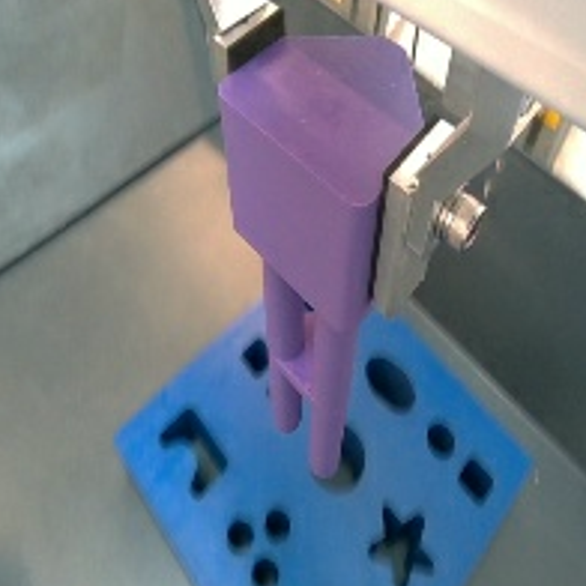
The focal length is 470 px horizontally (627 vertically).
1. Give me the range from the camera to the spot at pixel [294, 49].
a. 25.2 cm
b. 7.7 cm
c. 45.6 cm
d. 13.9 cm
d
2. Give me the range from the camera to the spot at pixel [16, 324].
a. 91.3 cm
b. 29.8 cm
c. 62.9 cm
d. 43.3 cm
d
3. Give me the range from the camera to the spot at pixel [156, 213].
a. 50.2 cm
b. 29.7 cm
a
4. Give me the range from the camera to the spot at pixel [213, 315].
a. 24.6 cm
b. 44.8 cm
b
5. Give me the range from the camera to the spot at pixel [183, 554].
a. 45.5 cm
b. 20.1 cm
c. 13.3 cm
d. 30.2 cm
d
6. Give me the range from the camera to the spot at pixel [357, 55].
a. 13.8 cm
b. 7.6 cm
a
